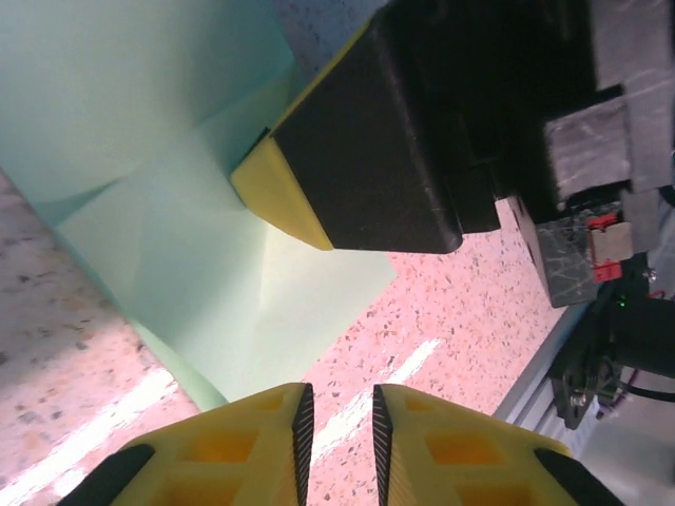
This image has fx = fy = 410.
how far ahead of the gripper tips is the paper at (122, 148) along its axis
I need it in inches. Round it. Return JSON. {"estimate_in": 2}
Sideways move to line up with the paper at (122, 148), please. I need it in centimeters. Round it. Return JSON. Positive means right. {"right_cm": -6}
